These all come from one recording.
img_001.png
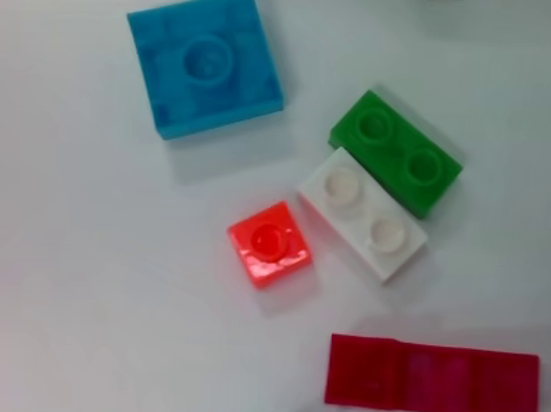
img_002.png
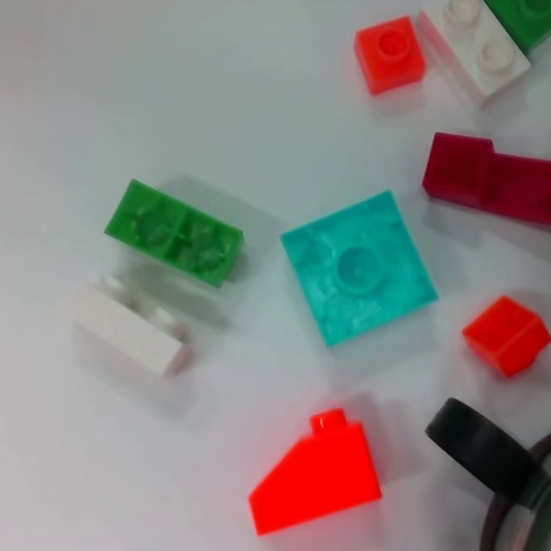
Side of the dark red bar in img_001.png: right.
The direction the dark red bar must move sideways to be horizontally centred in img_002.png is left.
